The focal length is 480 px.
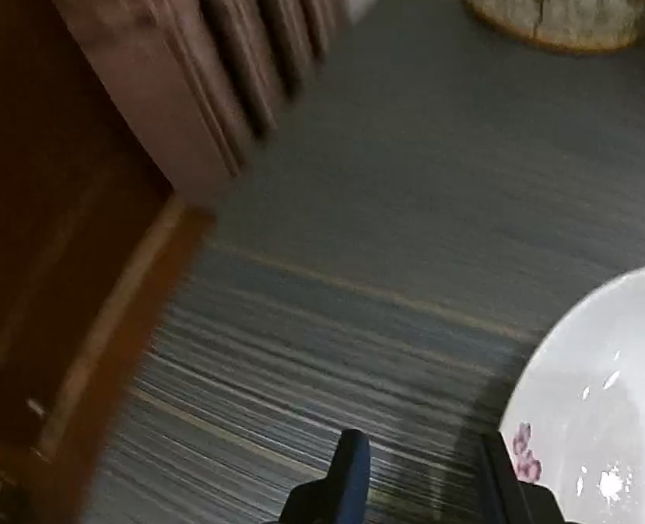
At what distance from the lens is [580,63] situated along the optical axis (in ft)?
0.836

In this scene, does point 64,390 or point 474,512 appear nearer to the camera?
point 474,512

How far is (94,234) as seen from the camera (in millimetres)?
767

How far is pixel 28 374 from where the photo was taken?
69.5 centimetres

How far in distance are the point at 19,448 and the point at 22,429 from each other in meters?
0.041

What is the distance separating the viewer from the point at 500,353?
17.6cm

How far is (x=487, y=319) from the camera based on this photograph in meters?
0.184

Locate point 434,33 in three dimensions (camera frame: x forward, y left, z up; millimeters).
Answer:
(286, -67, 154)

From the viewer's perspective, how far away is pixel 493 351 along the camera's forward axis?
0.580ft

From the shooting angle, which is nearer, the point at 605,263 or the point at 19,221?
the point at 605,263

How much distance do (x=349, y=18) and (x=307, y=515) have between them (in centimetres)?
88.7

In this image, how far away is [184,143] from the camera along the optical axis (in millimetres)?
729

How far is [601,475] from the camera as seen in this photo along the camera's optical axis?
0.136m

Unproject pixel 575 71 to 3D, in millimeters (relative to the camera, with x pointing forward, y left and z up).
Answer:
(251, -150, 125)

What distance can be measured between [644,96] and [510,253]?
0.518 ft

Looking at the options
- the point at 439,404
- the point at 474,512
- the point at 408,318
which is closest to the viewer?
the point at 474,512

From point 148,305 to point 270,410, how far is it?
755 millimetres

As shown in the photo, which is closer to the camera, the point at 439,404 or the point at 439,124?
the point at 439,404

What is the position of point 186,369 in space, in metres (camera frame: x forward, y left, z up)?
(0.199, 0.060, -0.045)

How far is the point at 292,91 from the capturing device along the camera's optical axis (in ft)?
2.634

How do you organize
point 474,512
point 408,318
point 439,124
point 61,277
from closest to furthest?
point 474,512 < point 408,318 < point 439,124 < point 61,277

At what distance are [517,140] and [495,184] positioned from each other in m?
0.035

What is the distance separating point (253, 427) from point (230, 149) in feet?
2.007
